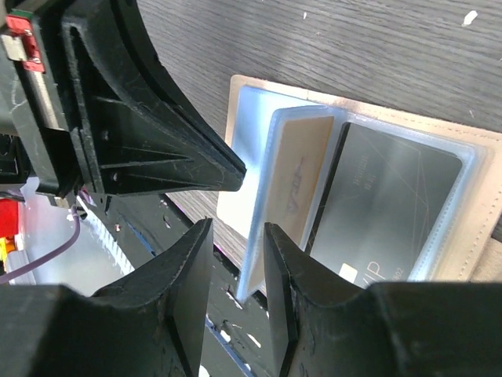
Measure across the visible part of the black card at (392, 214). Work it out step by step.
Actual span: about 5.3 cm
Opposite edges: (325, 192), (432, 228)
Span in pixels = sqrt((432 - 325)^2 + (228 - 192)^2) = 113 px
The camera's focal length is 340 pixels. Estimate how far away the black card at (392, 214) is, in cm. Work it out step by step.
Distance = focal length * actual span / span in pixels = 340 * 5.3 / 113 = 15.9 cm
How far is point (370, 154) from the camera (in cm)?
16.2
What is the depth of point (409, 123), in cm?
15.1
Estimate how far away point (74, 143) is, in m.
0.16
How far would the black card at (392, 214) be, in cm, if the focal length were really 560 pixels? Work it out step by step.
Distance = focal length * actual span / span in pixels = 560 * 5.3 / 113 = 26.3 cm
